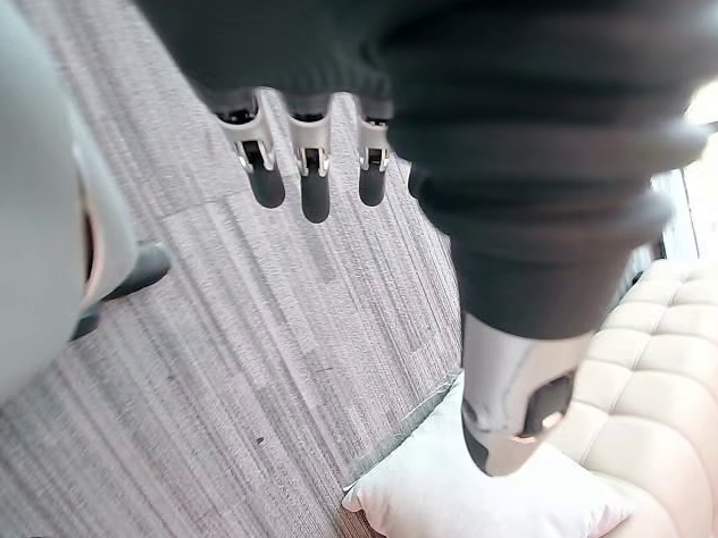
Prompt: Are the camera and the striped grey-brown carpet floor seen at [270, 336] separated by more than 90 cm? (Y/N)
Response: N

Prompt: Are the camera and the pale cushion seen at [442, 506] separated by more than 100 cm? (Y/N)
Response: N

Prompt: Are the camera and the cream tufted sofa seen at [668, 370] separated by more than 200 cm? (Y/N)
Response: N

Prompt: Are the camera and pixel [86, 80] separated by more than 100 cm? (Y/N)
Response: N

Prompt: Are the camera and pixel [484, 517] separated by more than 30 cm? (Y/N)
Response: Y

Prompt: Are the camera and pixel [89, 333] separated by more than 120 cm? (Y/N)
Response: N

